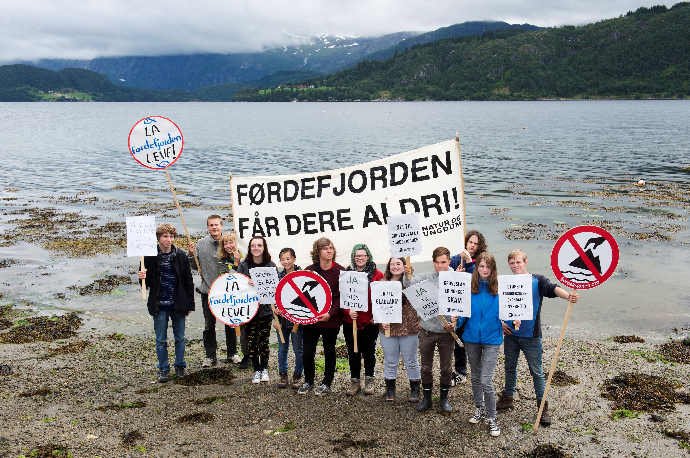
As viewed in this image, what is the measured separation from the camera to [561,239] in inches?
251

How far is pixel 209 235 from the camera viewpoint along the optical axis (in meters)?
8.73

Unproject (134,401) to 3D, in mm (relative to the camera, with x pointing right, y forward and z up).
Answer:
(-3403, 7582, -2783)

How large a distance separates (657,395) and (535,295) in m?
3.29

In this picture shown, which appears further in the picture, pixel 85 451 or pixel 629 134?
pixel 629 134

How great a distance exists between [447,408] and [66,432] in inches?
217

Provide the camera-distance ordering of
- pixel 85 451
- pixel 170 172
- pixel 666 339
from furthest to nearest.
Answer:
pixel 170 172 > pixel 666 339 > pixel 85 451

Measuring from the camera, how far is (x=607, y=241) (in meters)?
6.32

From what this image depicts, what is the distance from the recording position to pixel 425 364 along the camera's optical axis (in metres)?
7.23

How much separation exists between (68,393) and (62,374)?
0.89 m

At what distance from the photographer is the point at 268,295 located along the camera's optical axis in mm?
7695

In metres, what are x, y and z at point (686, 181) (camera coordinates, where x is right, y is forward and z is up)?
(23.88, 32.88, 3.35)

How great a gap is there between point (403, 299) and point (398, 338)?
2.04 ft

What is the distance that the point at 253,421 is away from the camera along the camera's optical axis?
701 cm

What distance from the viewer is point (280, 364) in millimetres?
8078

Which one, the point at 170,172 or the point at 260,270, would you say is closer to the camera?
the point at 260,270

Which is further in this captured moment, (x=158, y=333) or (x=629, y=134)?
(x=629, y=134)

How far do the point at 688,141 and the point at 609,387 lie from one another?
210ft

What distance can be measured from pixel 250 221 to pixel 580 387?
6.77 meters

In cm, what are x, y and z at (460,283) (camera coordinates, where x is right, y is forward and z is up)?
(162, 658, -76)

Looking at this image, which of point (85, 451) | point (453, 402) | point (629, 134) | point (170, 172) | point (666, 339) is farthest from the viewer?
point (629, 134)

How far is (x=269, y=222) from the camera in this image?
9.27 metres

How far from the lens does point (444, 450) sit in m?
6.34
